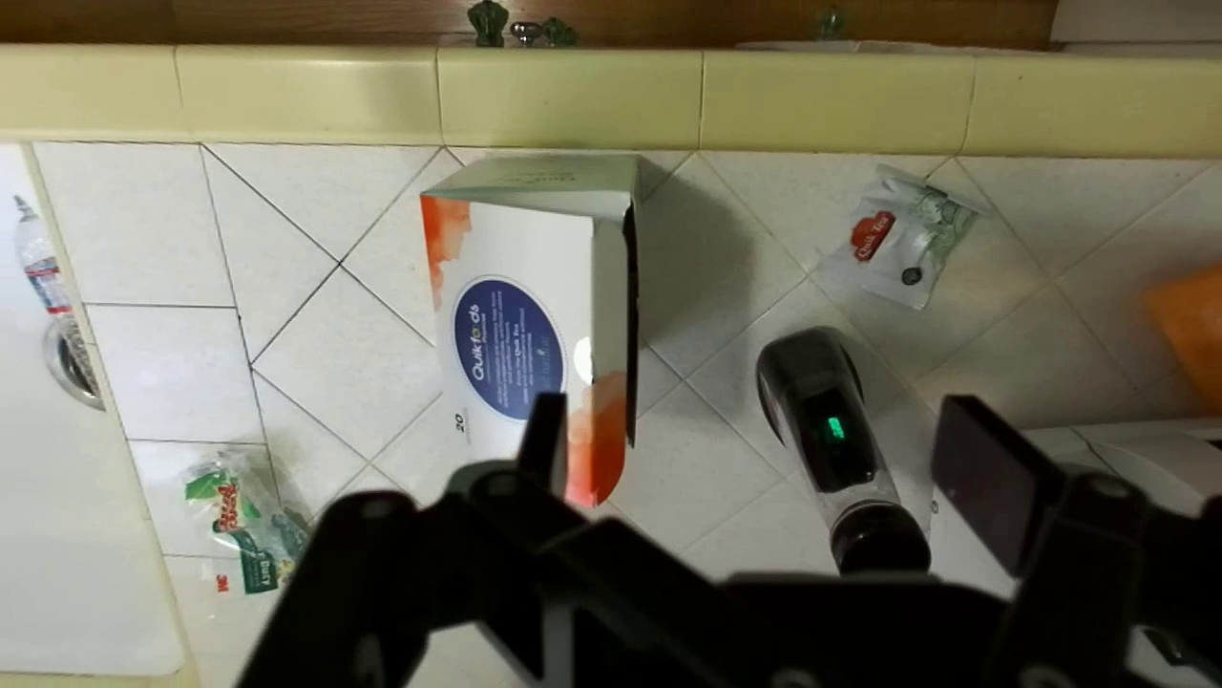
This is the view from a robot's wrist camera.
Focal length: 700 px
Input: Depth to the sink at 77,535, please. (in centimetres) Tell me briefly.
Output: The camera is separated from the sink at 77,535 by 56.8 centimetres.
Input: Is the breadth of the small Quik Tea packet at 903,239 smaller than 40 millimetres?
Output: Nope.
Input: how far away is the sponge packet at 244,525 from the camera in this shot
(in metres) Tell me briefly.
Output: Relative to the camera, the sponge packet at 244,525 sits at a depth of 0.512 metres.
